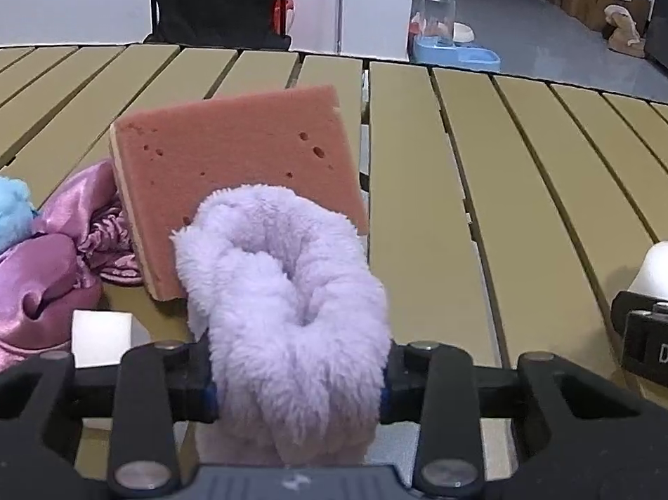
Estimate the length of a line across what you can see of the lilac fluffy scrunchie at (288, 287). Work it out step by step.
Actual span ≈ 4.2 cm
Edges: (202, 337), (388, 314)
Span in pixels = √((388 - 202)² + (337 - 314)²) = 187 px
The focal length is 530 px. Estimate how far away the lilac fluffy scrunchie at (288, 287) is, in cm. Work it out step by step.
Depth = focal length × actual span / span in pixels = 530 × 4.2 / 187 = 11.9 cm
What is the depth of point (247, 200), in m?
0.162
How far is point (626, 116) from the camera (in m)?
0.409
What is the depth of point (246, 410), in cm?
9.9
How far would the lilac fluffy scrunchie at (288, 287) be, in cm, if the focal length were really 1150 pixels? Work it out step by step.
Depth = focal length × actual span / span in pixels = 1150 × 4.2 / 187 = 25.8 cm
